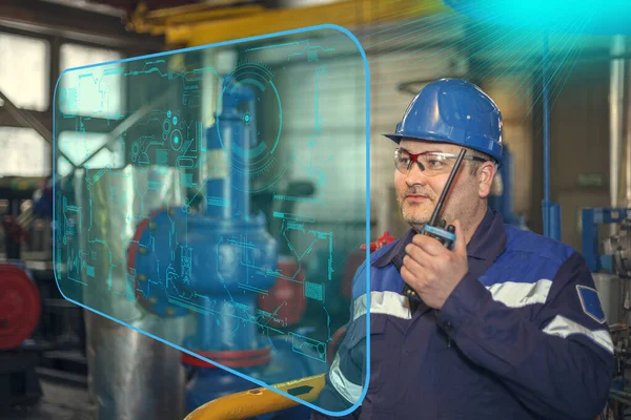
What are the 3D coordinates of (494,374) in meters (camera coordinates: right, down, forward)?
(0.32, 0.29, 1.17)

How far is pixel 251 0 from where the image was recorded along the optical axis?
157 inches

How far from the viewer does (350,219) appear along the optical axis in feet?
3.42

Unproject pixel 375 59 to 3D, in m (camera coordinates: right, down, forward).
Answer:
(0.42, -1.04, 4.54)

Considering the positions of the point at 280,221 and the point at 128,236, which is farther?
the point at 128,236

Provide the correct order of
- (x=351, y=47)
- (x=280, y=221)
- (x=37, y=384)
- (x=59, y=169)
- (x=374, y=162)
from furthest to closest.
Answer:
(x=374, y=162), (x=37, y=384), (x=59, y=169), (x=280, y=221), (x=351, y=47)

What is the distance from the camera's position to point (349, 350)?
1131 millimetres

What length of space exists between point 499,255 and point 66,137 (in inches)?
58.6

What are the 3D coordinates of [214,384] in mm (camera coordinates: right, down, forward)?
(-306, 527, 1983)

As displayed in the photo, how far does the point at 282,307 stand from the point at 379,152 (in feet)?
13.6

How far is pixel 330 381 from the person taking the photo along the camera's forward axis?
115 centimetres

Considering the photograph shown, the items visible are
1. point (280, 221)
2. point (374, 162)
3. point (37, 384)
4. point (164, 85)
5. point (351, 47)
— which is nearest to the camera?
point (351, 47)

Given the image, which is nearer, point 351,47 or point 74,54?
point 351,47

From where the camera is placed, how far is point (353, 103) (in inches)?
41.1

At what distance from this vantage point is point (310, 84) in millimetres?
1128

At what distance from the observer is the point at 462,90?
1225 millimetres

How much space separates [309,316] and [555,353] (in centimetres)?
42

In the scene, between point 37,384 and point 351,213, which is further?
point 37,384

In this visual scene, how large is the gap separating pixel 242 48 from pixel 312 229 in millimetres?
460

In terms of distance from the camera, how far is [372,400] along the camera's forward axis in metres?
1.29

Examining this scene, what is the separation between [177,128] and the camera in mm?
1620

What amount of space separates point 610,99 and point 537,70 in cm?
175

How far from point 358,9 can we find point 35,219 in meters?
2.39
